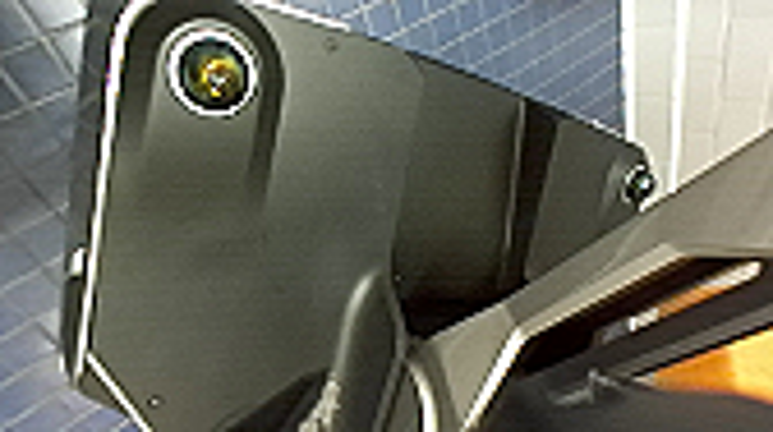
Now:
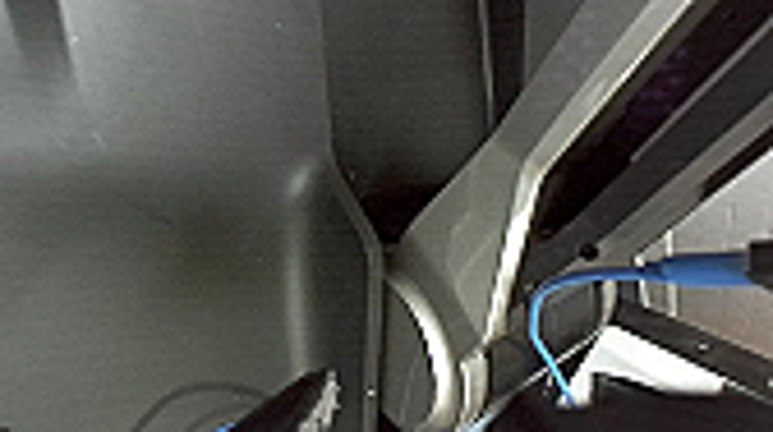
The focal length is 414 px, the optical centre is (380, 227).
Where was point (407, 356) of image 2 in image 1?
[407, 419]
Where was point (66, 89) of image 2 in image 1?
[258, 213]
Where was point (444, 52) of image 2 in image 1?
[480, 204]
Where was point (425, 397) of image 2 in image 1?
out of view
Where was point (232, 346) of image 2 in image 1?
[294, 382]
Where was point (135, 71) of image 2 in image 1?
[294, 206]
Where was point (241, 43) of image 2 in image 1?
[354, 196]
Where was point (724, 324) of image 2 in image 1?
out of view
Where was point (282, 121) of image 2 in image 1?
[365, 244]
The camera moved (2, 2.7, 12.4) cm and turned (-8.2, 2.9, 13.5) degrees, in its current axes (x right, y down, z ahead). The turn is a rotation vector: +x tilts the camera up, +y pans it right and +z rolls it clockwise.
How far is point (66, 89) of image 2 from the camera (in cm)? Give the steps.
Same point in image 1: (258, 213)
Lens distortion: small
With the camera's turn undone = (258, 213) rotated by (8.2, -2.9, -13.5) degrees = (227, 185)
Shift in x = 227 - 66 = 161 px
Pixels from centre = 227 - 380 = -153 px
Depth = (focal length · move right - pixels from centre · move ahead) / shift = (414 · 2 - (-153) · 12.4) / 161 = (828 - (-1897.2)) / 161 = 2725.2 / 161 = 16.9 cm
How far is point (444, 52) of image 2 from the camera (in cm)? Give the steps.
Same point in image 1: (480, 204)
Lens distortion: small
With the camera's turn undone = (480, 204) rotated by (8.2, -2.9, -13.5) degrees = (445, 124)
Shift in y = 124 - 52 = 72 px
Pixels from centre = 124 - 227 = -103 px
Depth = (focal length · move down - pixels from centre · move ahead) / shift = (414 · 2.7 - (-103) · 12.4) / 72 = (1117.8 - (-1277.2)) / 72 = 2395 / 72 = 33.3 cm
